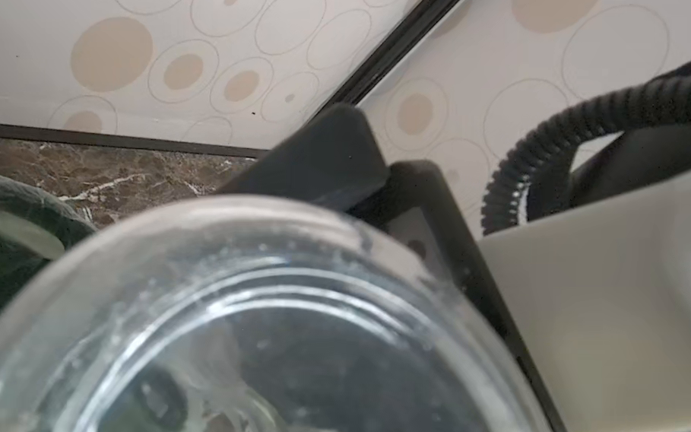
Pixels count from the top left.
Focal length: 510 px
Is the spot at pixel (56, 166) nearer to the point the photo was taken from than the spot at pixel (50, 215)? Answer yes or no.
no
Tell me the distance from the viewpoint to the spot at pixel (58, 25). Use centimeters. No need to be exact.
52
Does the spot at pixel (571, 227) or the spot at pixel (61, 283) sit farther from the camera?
spot at pixel (571, 227)
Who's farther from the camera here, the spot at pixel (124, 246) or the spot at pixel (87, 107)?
spot at pixel (87, 107)
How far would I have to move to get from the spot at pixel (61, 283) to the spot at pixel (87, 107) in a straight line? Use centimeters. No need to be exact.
67
